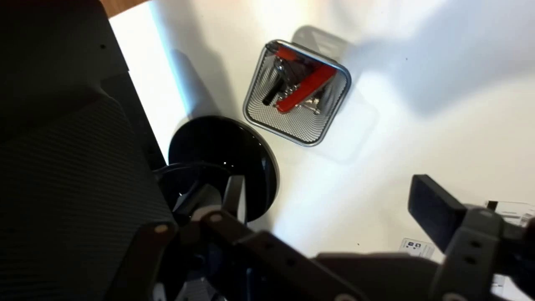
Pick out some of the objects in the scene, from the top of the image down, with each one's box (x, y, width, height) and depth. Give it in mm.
- silver mesh basket: [243, 40, 108, 106]; 394 mm
- black round bowl: [166, 116, 112, 105]; 485 mm

